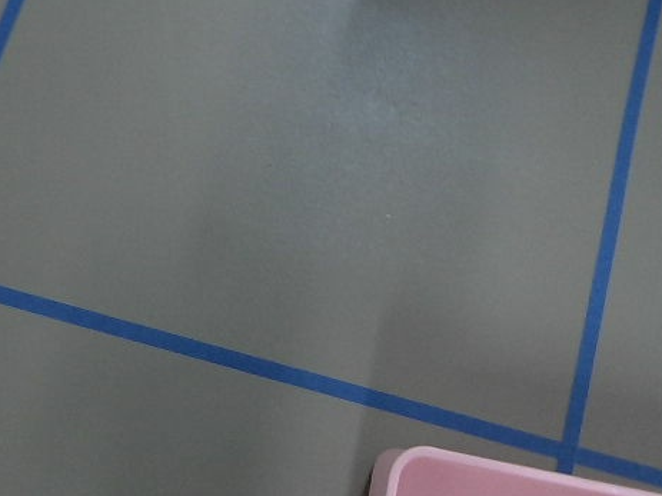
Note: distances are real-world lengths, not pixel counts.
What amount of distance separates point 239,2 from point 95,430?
0.915 feet

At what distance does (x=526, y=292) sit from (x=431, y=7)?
195mm

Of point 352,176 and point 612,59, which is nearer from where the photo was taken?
point 352,176

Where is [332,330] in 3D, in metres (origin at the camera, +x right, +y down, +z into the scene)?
(0.001, 0.049, 0.392)

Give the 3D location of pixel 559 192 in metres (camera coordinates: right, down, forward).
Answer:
(0.144, -0.035, 0.419)

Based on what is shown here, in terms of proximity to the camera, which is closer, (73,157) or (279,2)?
(73,157)

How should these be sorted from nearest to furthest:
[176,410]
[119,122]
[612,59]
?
[176,410] → [119,122] → [612,59]

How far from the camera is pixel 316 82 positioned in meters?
0.421

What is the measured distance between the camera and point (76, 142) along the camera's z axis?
1.321 ft

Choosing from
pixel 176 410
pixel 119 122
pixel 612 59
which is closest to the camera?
pixel 176 410

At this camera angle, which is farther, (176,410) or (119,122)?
(119,122)

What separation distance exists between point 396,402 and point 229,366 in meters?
0.100

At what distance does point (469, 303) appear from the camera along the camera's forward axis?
1.315 ft

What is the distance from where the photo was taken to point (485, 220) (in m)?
0.412

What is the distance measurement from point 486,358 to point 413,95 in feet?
0.560

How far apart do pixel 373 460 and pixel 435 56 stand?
25.5cm

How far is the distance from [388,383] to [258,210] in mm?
130

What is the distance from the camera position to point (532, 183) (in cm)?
41.9

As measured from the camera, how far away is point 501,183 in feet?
1.368

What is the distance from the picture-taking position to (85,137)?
40.4 centimetres

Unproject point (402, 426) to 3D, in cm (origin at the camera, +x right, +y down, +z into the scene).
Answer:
(4.2, 10.4, 38.4)

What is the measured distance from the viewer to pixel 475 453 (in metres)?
0.384

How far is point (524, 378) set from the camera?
1.294 ft
